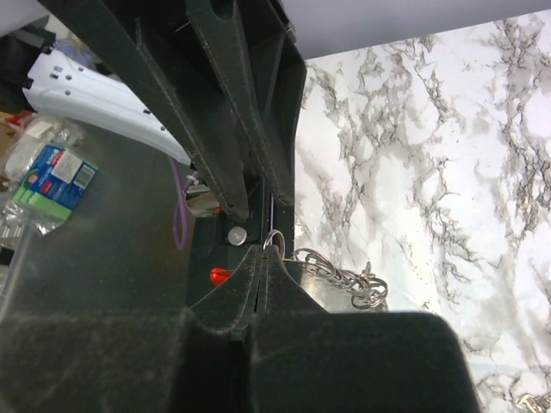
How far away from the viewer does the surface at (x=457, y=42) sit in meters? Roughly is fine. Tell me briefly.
It's 0.55 m away.
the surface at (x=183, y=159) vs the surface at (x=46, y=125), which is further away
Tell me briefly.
I think the surface at (x=46, y=125).
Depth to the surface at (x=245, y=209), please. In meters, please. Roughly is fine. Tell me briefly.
It's roughly 0.16 m from the lens.
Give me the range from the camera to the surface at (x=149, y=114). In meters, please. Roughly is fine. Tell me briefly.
Roughly 0.40 m.
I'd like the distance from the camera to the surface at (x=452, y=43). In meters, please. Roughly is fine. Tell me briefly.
Roughly 0.55 m.
